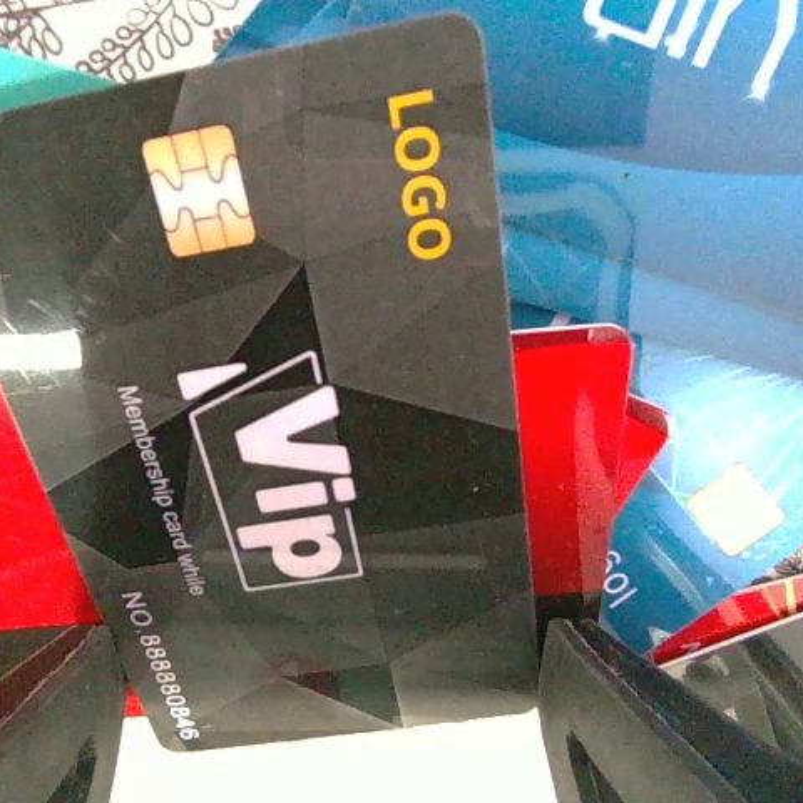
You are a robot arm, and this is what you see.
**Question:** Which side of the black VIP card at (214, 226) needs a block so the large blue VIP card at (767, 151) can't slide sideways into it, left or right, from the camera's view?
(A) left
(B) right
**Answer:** (B) right

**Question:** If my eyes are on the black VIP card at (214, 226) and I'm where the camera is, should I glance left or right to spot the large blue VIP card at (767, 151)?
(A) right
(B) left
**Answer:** (A) right

